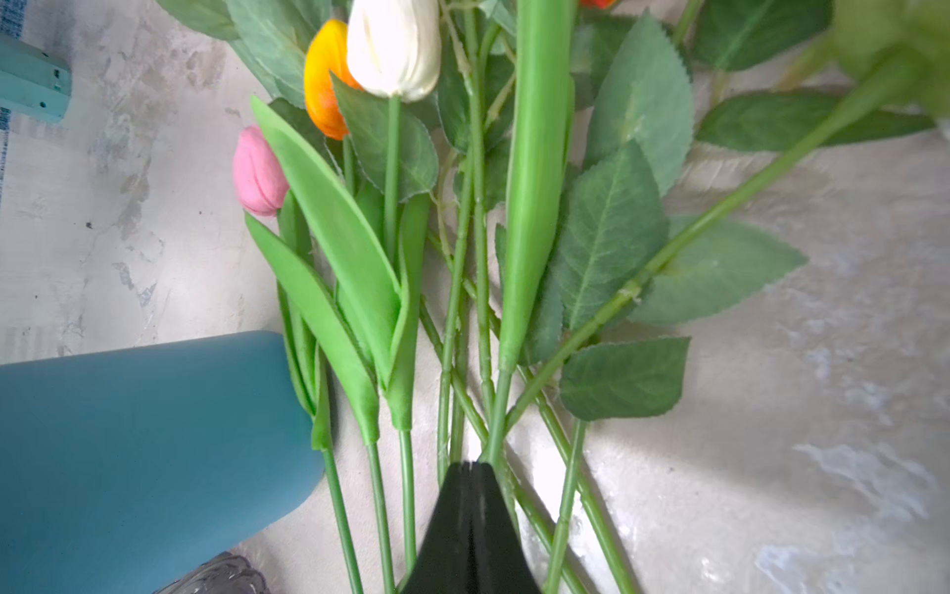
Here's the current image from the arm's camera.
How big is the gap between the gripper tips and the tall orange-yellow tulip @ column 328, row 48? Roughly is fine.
approximately 0.16 meters
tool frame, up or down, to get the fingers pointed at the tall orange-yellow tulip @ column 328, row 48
up
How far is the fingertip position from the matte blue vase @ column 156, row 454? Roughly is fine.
approximately 0.11 meters
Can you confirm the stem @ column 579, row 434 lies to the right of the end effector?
yes
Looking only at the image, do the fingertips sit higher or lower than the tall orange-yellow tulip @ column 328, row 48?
lower
